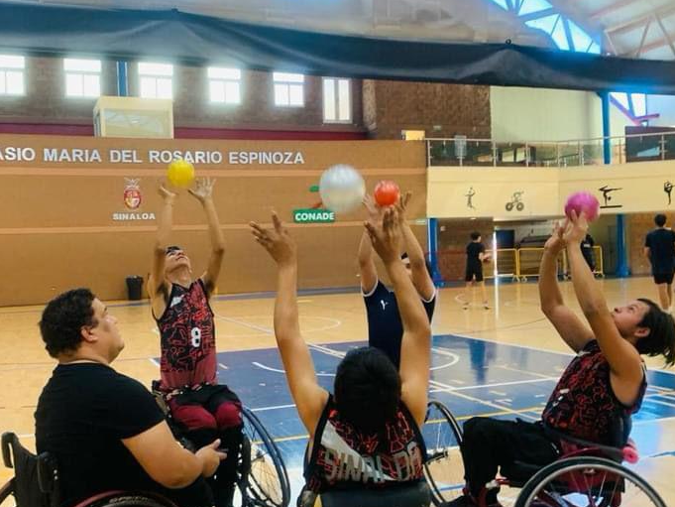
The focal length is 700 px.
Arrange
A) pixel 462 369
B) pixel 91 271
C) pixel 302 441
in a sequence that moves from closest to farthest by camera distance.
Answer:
pixel 302 441 → pixel 462 369 → pixel 91 271

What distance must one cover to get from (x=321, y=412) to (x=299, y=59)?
130cm

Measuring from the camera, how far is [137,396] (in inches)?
87.3

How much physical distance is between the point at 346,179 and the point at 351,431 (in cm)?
138

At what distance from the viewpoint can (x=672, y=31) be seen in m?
3.34

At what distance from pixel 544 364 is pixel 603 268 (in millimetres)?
16367

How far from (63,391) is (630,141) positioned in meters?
20.4

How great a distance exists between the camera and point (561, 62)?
2976 millimetres

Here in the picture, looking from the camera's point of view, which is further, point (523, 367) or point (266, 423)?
point (523, 367)

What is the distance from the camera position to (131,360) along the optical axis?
28.0 ft

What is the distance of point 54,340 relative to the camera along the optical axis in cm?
228

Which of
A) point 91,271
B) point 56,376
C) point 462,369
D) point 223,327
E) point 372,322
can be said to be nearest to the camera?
point 56,376

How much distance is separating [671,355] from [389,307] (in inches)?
48.9

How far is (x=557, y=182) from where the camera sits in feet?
67.3

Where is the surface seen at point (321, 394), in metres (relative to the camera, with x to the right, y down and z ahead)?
(-0.04, 0.38, 1.89)

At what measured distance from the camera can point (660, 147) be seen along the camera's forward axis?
1984 cm

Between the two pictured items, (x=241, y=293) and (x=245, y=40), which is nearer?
(x=245, y=40)

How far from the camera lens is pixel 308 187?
1941cm

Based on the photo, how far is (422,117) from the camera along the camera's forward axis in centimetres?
2262

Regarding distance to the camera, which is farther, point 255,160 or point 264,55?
point 255,160

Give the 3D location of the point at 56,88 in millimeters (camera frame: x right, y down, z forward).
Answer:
(-7709, -4510, 18790)

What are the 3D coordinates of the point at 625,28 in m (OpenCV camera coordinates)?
(1.47, -1.15, 3.75)

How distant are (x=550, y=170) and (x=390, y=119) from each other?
5.02 meters
